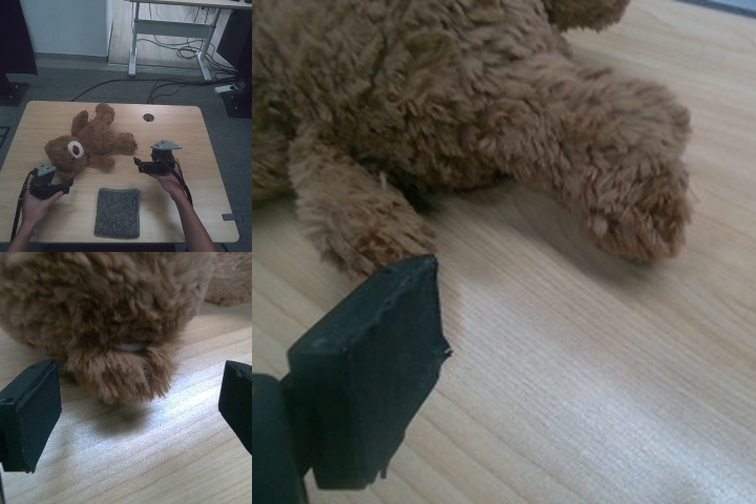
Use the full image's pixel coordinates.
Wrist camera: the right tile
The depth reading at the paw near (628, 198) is 7.2 inches.
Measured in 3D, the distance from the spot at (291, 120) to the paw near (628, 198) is 6.8 inches.
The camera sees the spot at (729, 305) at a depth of 7.5 inches.
